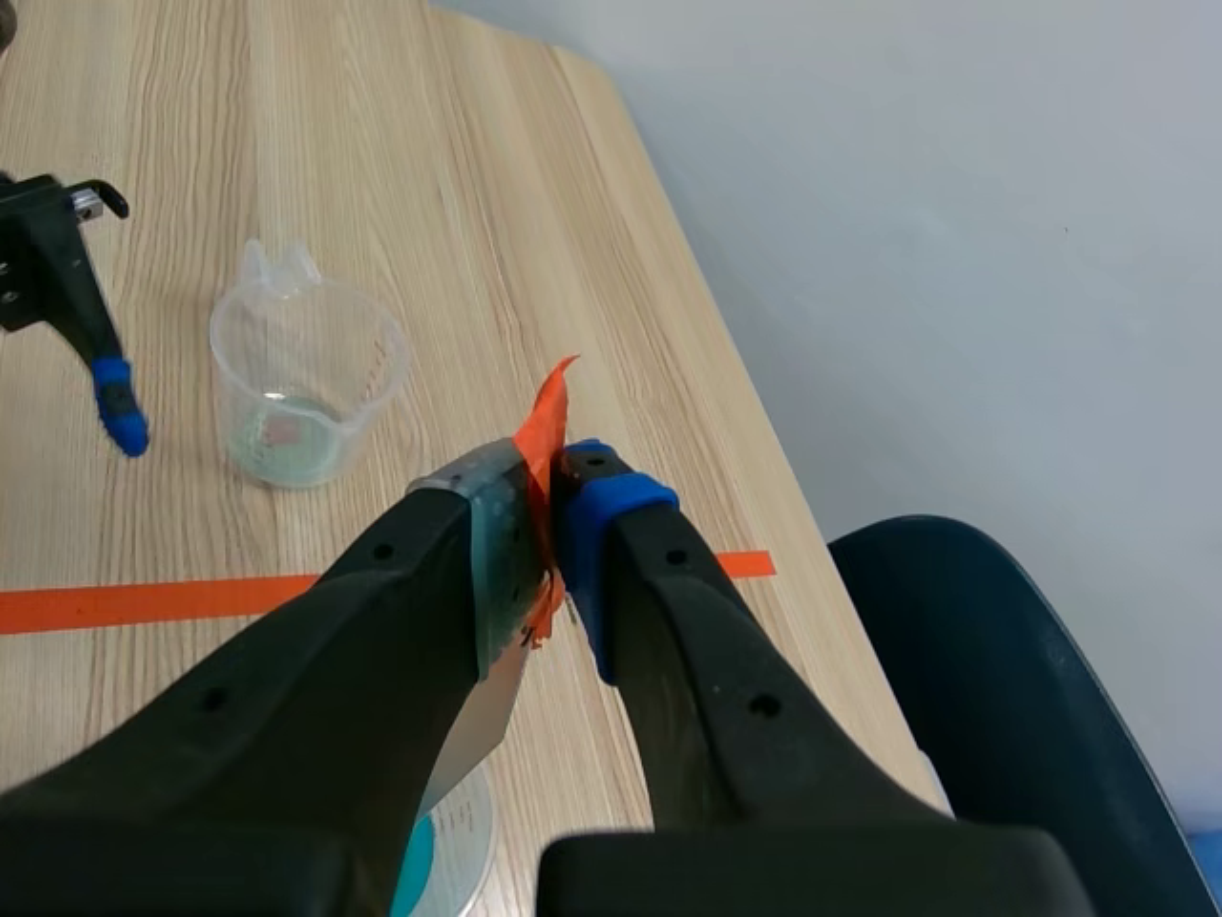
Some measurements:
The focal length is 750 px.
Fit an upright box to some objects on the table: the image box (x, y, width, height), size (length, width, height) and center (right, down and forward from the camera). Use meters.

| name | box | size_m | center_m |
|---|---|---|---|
| clear plastic measuring cup | [210, 241, 199, 246] | [0.102, 0.093, 0.088] | [-0.168, -0.040, 0.409] |

